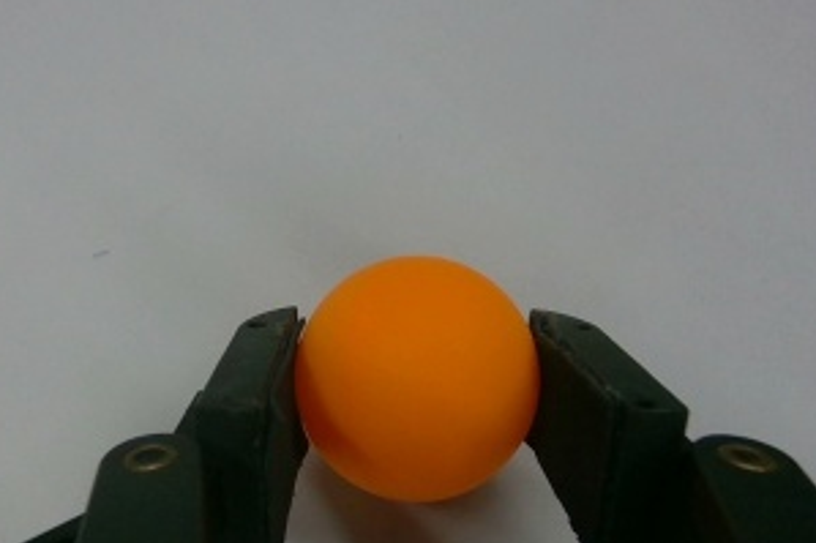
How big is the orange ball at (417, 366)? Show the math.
True span: about 3.4 cm
Endpoints: (417, 257), (417, 500)
Apparent span = 500 - 257 = 243 px
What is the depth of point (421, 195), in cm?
15.1
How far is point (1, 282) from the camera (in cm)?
12.8
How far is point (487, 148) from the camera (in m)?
0.161
